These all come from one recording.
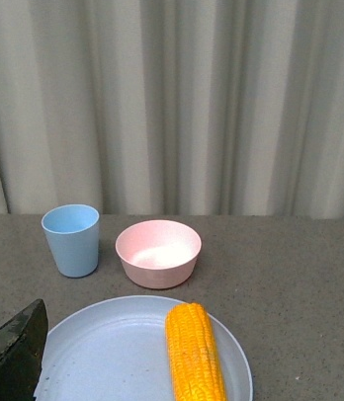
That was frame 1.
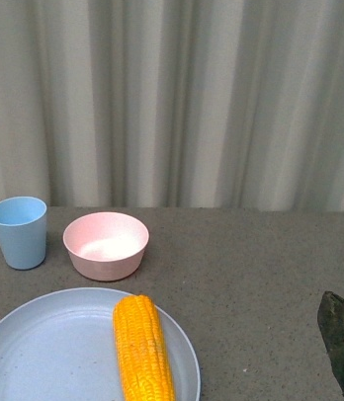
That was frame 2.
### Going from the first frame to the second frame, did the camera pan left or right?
right

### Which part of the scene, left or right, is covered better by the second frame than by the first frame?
right

